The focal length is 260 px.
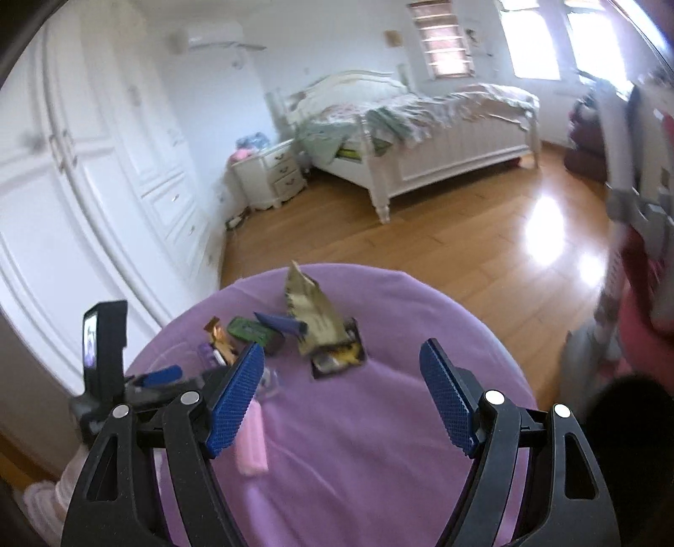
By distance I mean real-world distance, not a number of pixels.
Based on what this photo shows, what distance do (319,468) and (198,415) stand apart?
0.153m

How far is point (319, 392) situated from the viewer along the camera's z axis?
0.229m

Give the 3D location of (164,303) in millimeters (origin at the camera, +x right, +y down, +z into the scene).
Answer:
(-641, 83, 806)

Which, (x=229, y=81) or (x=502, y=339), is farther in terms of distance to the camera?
(x=229, y=81)

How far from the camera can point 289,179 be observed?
102.68 inches

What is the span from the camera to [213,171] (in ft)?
7.532

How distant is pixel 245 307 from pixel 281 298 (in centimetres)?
5.8

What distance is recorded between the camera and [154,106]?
1.178 m

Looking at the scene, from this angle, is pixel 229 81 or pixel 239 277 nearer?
pixel 239 277

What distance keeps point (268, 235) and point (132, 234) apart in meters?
1.346

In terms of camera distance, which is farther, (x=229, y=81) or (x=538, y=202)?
(x=229, y=81)

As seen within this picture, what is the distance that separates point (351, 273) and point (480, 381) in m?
0.212

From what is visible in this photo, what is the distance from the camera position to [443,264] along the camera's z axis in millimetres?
1167

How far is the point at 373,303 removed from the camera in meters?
0.296

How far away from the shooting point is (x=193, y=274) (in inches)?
47.84

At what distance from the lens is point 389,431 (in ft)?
0.598

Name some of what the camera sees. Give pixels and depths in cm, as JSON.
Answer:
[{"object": "cream wrapper", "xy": [324, 327], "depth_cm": 28.3}]

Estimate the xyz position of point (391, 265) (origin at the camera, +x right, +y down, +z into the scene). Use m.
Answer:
(0.262, -0.075, 1.273)
